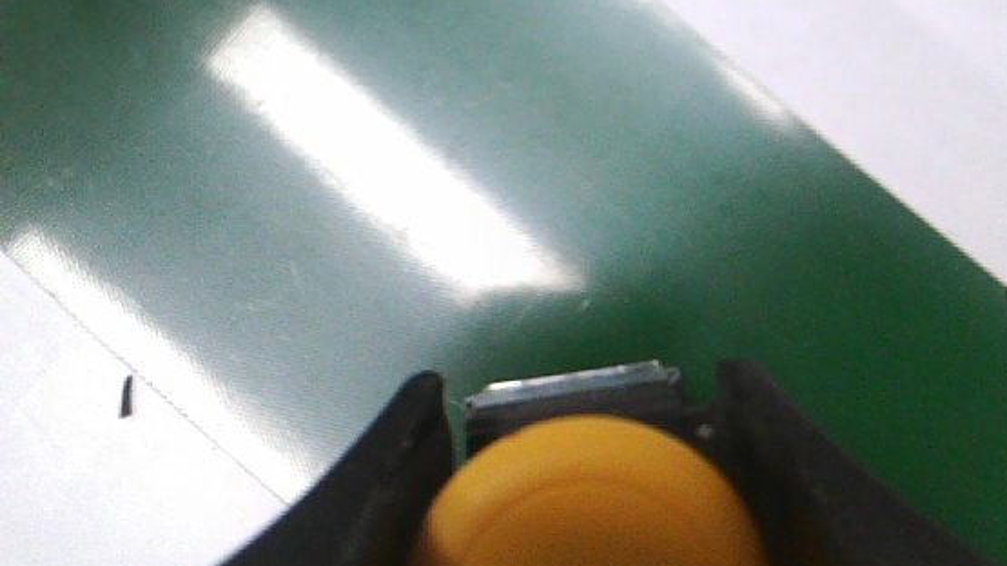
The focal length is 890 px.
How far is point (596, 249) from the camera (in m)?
0.22
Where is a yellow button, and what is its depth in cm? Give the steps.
Position in the image: (586, 534)
Opposite edges: (421, 533), (755, 533)
Apparent size = 755 - 421 = 334 px
Physical size ≈ 3.3 cm
Depth = focal length × physical size / apparent size = 890 × 3.3 / 334 = 8.8 cm
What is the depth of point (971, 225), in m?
0.29
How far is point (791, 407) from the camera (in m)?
0.10
